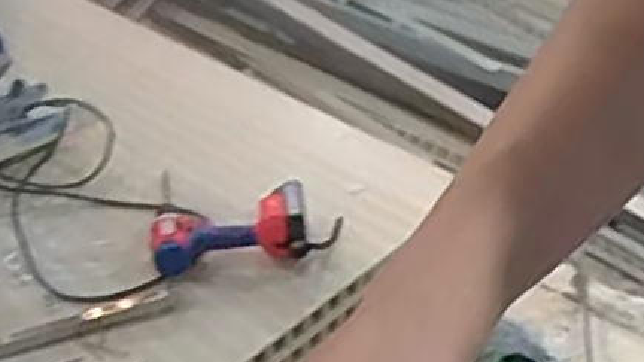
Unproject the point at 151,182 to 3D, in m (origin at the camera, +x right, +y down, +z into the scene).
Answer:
(-0.299, 0.002, 1.727)

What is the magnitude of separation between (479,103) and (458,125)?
66 millimetres

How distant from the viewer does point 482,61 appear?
6.755 feet

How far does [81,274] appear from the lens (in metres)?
1.456

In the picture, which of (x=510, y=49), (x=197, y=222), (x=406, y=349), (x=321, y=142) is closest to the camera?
(x=406, y=349)

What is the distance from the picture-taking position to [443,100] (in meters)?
2.177

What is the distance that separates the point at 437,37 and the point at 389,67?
136 millimetres

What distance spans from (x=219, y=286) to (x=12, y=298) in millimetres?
298

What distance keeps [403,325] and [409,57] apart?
1939 millimetres

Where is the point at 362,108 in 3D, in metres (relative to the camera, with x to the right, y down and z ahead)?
(0.092, -0.165, 2.233)

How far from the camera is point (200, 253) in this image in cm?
145.2

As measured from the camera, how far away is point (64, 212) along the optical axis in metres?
1.592

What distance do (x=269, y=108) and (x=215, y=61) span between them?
218 millimetres

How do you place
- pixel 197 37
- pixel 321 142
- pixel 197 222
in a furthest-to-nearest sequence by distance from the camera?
pixel 197 37 → pixel 321 142 → pixel 197 222

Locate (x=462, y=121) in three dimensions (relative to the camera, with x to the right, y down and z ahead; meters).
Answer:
(0.305, -0.130, 2.149)

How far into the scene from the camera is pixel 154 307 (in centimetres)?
141.2

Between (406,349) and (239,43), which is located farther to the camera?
(239,43)

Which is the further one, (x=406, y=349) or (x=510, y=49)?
(x=510, y=49)

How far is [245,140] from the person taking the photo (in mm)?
2183

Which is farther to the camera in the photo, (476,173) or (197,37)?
(197,37)

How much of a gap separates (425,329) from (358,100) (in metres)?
1.951

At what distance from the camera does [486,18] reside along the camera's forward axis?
6.604 ft

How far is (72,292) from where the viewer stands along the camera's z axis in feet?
4.716
